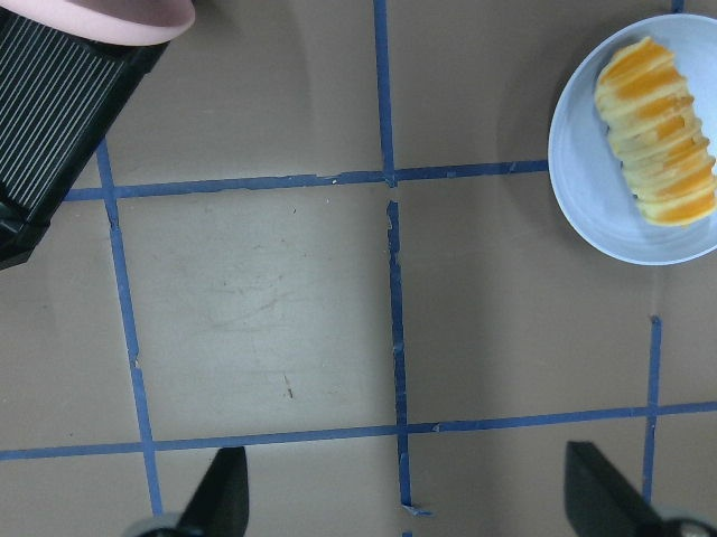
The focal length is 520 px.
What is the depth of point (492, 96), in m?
0.438
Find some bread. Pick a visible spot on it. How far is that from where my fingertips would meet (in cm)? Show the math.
Where the fingertips would meet: at (401, 456), depth ~ 16.0 cm
Bread: at (643, 100), depth ~ 39.5 cm
Forward = object depth - fingertip depth = 39.5 - 16.0 = 23.5 cm
Right of the fingertips ~ 20.3 cm
Down from the fingertips ~ -18.8 cm
Total distance = sqrt(forward**2 + right**2 + down**2) = sqrt(23.5**2 + 20.3**2 + (-18.8)**2) = 36.3 cm
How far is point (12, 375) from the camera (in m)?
0.474
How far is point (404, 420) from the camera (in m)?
0.495
